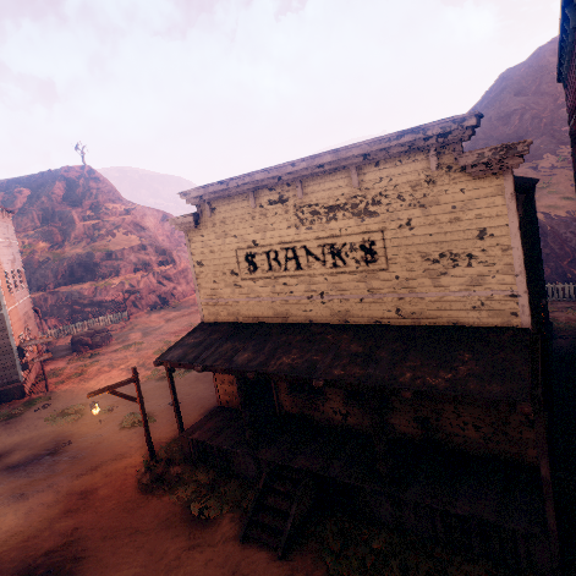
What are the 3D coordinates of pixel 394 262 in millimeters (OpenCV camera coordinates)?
(2651, -700, 9952)

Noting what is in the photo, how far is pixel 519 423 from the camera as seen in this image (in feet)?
30.9

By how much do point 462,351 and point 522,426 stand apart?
96.7 inches

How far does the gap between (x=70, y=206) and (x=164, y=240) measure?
14.5 m

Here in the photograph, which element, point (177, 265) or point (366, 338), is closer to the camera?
point (366, 338)

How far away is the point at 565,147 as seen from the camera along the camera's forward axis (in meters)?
38.0

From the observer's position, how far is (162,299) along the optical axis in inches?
1623

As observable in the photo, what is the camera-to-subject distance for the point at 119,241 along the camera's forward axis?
47343mm

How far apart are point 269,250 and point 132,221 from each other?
1887 inches

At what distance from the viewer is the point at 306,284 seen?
37.8ft

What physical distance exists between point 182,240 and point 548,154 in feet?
166

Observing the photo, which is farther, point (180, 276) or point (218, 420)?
point (180, 276)

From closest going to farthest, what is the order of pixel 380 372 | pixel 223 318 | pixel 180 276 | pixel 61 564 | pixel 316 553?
pixel 380 372
pixel 316 553
pixel 61 564
pixel 223 318
pixel 180 276

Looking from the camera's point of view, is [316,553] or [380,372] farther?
[316,553]

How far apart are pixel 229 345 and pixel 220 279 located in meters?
2.50

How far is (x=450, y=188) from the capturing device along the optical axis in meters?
8.82

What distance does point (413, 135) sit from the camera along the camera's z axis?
8615 millimetres

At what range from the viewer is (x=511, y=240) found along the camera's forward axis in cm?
845

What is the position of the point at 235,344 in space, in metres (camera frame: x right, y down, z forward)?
(-1.61, 1.63, 11.95)

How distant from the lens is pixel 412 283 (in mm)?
9856

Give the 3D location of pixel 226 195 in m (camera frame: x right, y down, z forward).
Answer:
(-1.96, -3.01, 12.16)

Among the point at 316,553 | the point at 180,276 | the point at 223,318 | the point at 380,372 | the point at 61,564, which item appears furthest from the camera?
the point at 180,276

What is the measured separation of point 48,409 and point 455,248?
20432 millimetres
